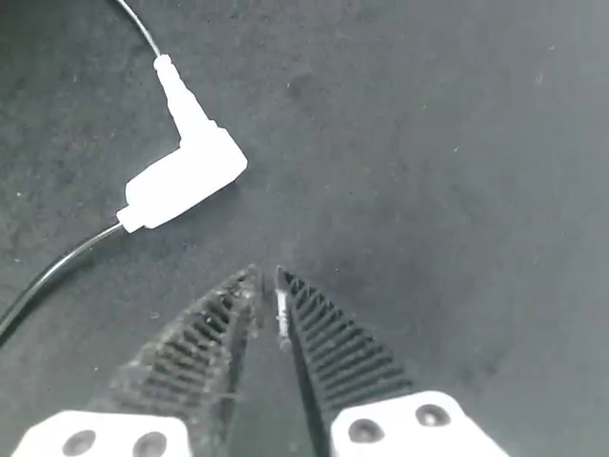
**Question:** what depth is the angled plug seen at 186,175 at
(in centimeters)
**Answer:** Approx. 17.3 centimeters

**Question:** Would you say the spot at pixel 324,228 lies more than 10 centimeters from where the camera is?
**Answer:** Yes

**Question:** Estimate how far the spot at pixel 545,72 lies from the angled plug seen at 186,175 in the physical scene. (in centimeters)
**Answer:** Approx. 25.9 centimeters

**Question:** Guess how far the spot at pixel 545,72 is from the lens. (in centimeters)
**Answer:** Approx. 29.5 centimeters

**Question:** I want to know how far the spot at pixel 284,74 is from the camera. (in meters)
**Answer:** Approx. 0.219 meters

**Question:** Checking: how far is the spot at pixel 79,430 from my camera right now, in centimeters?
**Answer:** Approx. 7.3 centimeters

